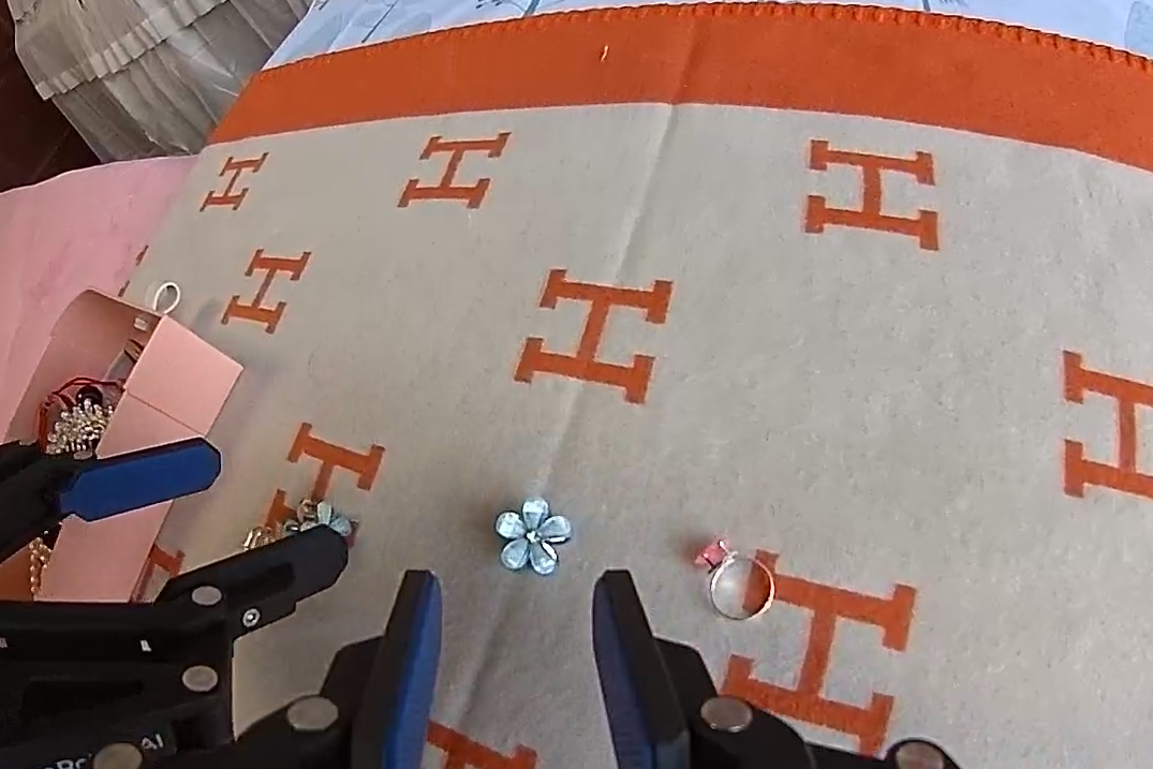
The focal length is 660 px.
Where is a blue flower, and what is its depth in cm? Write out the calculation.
Location: (532, 534)
Opposite edges: (494, 530), (567, 541)
Size in pixels = sqrt((567 - 494)**2 + (541 - 530)**2) = 74 px
True size ~ 2.2 cm
Depth = focal length * true size / size in pixels = 660 * 2.2 / 74 = 19.6 cm
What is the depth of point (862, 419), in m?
0.16
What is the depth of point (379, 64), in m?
0.35
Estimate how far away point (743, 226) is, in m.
0.20
